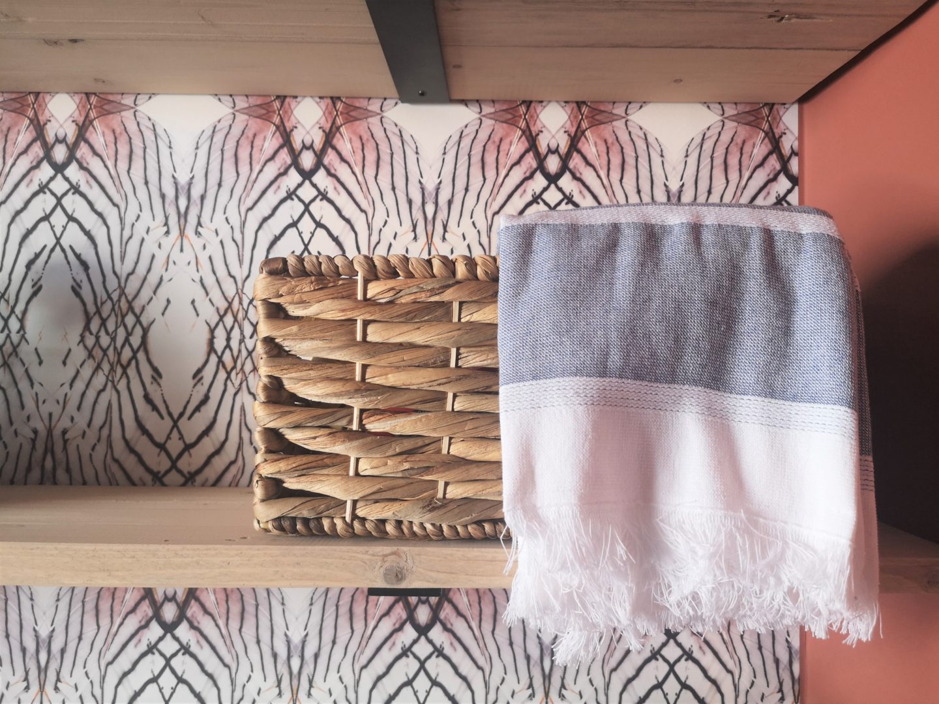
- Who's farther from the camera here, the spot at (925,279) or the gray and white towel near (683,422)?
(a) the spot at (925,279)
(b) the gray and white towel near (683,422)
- a
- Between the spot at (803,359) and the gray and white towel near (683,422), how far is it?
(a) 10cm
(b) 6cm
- a
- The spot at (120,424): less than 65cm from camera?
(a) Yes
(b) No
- b
